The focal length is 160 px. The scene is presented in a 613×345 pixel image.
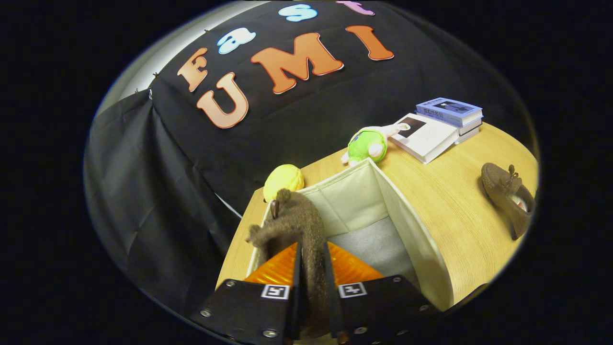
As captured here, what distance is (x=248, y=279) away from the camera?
0.244 ft

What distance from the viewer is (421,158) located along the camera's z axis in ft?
1.190

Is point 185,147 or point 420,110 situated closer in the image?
point 420,110

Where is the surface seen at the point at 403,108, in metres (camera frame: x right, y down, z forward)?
(0.469, -0.408, 0.617)

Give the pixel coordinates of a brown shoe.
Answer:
(507, 196)

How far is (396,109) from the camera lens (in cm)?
62.6

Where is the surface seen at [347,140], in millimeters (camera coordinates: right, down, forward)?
(183, -219, 741)

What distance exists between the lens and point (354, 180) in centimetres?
25.4

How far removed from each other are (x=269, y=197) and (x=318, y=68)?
676 millimetres

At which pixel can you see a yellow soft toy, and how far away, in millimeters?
(283, 181), 557 millimeters

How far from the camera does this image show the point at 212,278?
595 mm

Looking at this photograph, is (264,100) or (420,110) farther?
(264,100)

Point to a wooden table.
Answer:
[445,201]

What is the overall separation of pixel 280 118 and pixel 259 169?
35.6 centimetres

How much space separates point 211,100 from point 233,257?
2.829ft

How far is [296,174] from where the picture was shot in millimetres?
574

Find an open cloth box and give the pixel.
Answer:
(407, 225)

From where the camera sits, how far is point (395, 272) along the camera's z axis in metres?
0.193

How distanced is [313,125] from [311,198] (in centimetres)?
54.2

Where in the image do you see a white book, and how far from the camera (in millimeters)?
(426, 138), 367 millimeters

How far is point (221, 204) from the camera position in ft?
3.110
